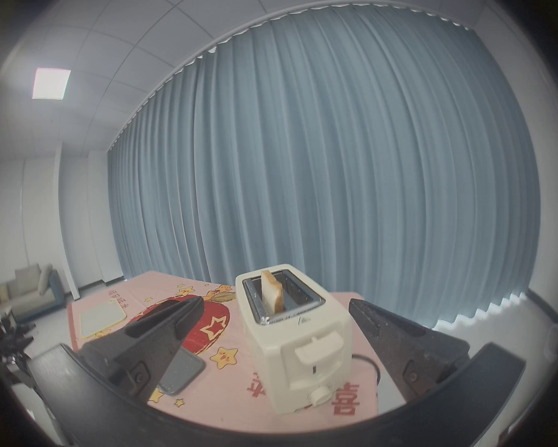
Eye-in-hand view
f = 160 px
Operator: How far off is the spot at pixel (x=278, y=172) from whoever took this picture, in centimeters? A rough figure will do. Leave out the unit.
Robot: 97
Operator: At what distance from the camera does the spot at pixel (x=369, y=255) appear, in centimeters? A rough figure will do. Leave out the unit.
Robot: 84
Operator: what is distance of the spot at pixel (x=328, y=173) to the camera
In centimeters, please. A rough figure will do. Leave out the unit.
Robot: 85
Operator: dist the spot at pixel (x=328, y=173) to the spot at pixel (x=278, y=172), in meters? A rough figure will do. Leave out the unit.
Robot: 0.31
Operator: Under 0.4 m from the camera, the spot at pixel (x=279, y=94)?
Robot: No.
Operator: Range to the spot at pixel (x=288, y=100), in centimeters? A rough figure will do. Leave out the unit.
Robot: 87
